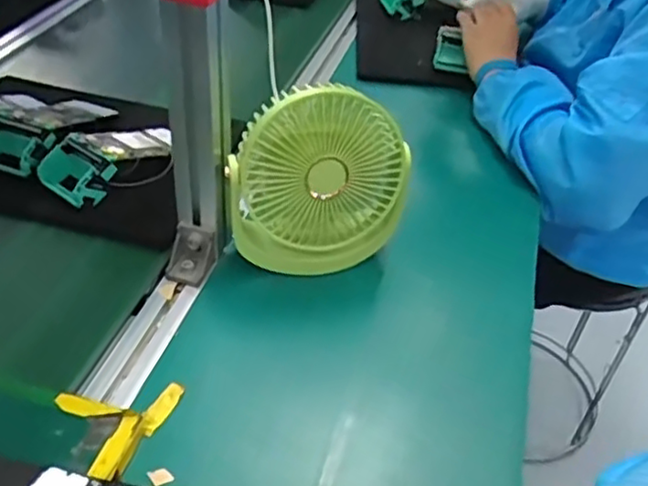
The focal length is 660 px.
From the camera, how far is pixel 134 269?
0.636 meters

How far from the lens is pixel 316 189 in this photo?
60.4 centimetres

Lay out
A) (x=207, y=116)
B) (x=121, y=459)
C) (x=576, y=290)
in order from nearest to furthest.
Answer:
(x=121, y=459) → (x=207, y=116) → (x=576, y=290)

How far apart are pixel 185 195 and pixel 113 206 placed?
124mm

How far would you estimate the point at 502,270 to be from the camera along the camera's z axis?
77.3 centimetres

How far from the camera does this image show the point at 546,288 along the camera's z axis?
1.053 metres

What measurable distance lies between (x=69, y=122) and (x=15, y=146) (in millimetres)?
66

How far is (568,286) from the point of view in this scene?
1042mm

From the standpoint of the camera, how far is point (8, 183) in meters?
0.694

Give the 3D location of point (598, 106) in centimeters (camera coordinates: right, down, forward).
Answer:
(29.1, -14.5, 72.2)

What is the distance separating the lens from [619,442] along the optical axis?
135.8 centimetres

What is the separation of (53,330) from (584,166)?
576 mm

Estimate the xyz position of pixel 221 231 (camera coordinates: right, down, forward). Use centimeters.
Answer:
(-9.6, -1.1, 61.7)

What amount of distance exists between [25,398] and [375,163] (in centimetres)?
35.2

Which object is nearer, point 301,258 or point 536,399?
point 301,258

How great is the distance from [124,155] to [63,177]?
0.076 m

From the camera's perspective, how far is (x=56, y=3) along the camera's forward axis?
114.4 centimetres

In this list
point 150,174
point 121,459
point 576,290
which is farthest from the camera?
point 576,290

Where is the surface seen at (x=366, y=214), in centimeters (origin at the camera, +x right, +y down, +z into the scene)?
(4.0, -2.7, 63.3)

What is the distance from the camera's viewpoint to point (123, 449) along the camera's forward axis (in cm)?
45.7

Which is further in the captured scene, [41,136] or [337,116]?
[41,136]

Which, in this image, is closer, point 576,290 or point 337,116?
point 337,116

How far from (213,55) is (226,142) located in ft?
0.287
